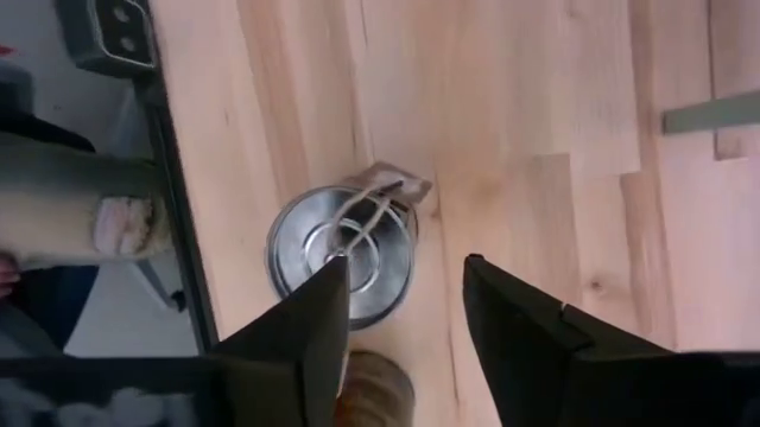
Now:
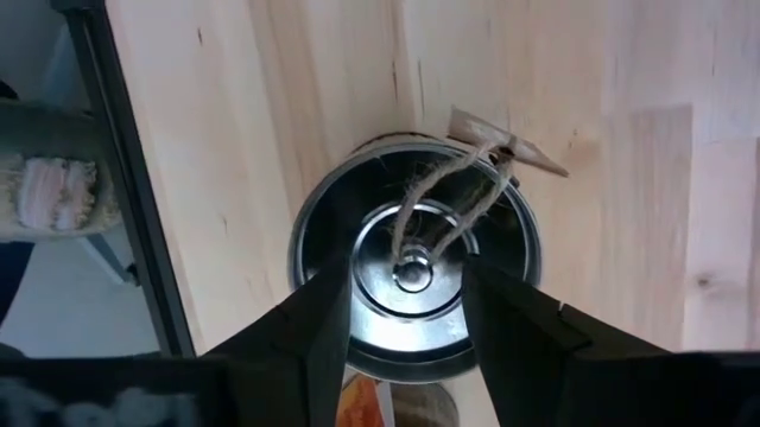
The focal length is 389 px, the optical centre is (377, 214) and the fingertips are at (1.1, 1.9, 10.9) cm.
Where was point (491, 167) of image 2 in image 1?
[375, 199]
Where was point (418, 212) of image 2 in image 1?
[342, 226]
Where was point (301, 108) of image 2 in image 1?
[292, 159]
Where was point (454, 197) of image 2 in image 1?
[363, 216]
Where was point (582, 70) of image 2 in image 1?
[483, 130]
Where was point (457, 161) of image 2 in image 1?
[354, 196]
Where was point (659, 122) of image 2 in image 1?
[545, 167]
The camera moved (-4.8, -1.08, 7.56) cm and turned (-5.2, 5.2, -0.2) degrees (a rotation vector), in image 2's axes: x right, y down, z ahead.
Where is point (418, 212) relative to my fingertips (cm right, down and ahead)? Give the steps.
In image 1: (342, 226)
Lens distortion: small
With the camera's turn undone = (342, 226) rotated by (5.2, -5.2, 0.2) degrees = (306, 190)
Parallax in x = 306 - 418 = -112 px
Pixels from centre = 306 - 377 = -71 px
Depth = (focal length · move right - pixels from centre · move ahead) / parallax = (389 · (-4.8) - (-71) · 7.56) / (-112) = (-1867.2 - (-536.76)) / (-112) = -1330.44 / (-112) = 11.9 cm
Right of the camera = (x - centre x) · depth / focal length = (418 - 377) · 11.9 / 389 = 1.3 cm
Down from the camera = (y - centre y) · depth / focal length = (212 - 214) · 11.9 / 389 = -0.1 cm
Offset = (right, down, depth) - fingertips = (1.3, -0.1, 11.9) - (1.1, 1.9, 10.9) = (0.2, -2.0, 1.0) cm
Would closing now pinch that exact spot? no
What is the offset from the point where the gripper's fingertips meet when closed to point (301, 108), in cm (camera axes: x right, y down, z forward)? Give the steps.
In image 1: (292, 159)
Lens distortion: small
With the camera's turn undone = (292, 159) rotated by (5.2, -5.2, 0.2) degrees = (253, 120)
Parallax in x = 253 - 301 = -48 px
Pixels from centre = 253 - 377 = -124 px
Depth = (focal length · move right - pixels from centre · move ahead) / parallax = (389 · (-4.8) - (-124) · 7.56) / (-48) = (-1867.2 - (-937.44)) / (-48) = -929.76 / (-48) = 19.4 cm
Right of the camera = (x - centre x) · depth / focal length = (301 - 377) · 19.4 / 389 = -3.8 cm
Down from the camera = (y - centre y) · depth / focal length = (108 - 214) · 19.4 / 389 = -5.3 cm
Offset = (right, down, depth) - fingertips = (-3.8, -5.3, 19.4) - (1.1, 1.9, 10.9) = (-4.9, -7.2, 8.5) cm
Would closing now pinch that exact spot? no
